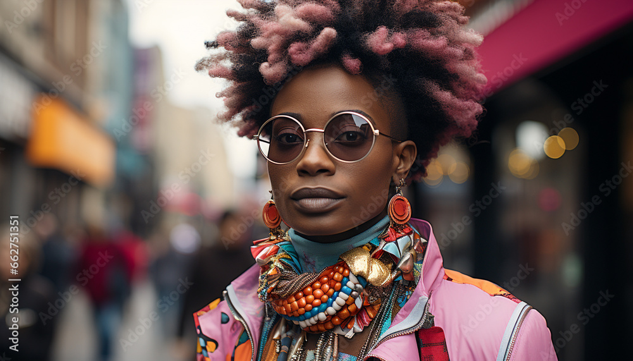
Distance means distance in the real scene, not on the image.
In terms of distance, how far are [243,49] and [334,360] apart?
1.40 m

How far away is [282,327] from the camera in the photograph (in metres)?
1.99

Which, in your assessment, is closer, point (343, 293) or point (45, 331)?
point (343, 293)

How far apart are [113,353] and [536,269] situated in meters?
6.08

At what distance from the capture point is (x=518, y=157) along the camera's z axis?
5.67m

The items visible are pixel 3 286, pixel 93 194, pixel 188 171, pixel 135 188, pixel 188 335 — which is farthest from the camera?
pixel 135 188

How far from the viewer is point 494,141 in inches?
222

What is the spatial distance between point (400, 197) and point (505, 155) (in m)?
4.36

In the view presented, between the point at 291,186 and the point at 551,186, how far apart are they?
15.0 feet

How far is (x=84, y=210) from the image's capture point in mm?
17109

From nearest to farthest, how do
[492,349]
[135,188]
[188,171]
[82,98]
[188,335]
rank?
[492,349]
[188,335]
[188,171]
[82,98]
[135,188]

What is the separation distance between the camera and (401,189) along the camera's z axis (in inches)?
75.2

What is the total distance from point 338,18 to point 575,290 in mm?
3981

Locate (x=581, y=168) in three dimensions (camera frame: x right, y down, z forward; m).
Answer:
(2.53, -0.11, 4.34)

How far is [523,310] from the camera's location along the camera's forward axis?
1.67 meters

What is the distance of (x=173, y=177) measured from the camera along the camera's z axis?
169 feet

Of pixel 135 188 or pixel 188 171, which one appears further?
pixel 135 188

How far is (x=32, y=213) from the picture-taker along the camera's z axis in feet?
36.2

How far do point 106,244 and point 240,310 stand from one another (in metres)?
5.83

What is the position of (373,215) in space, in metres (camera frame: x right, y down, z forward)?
(0.23, 0.14, 1.83)

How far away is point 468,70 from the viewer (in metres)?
2.00

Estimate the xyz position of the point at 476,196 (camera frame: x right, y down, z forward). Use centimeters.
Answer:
(206, 20, 586)

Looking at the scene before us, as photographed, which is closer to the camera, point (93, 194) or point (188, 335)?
point (188, 335)
